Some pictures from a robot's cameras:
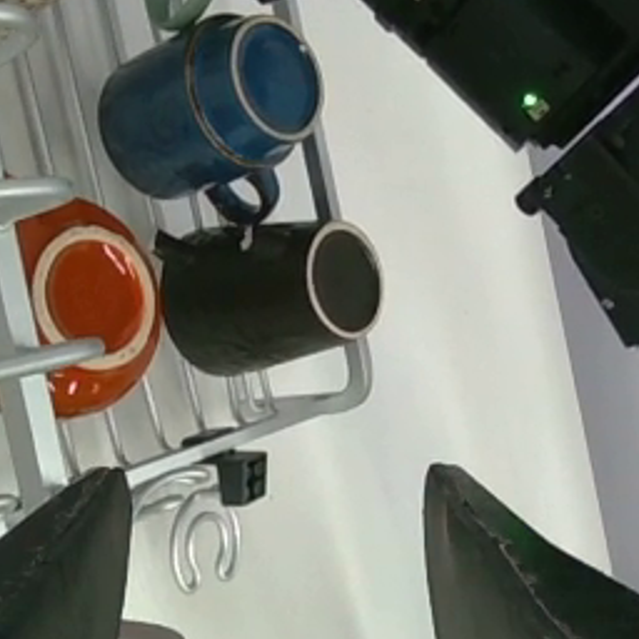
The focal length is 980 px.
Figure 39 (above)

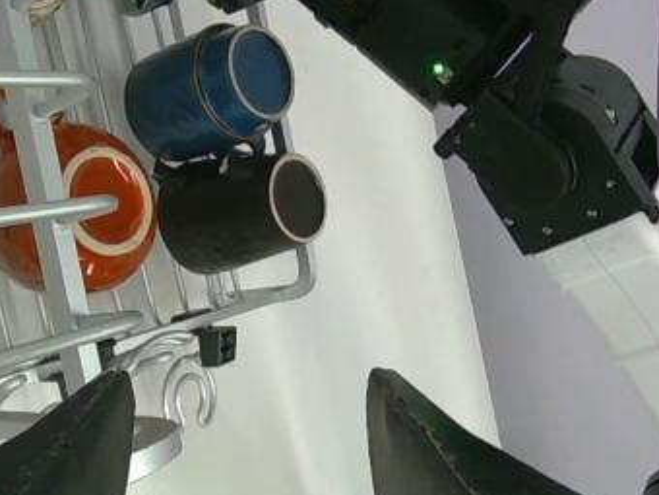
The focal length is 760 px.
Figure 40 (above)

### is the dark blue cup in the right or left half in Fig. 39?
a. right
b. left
b

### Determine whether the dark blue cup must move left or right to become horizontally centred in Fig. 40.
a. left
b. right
b

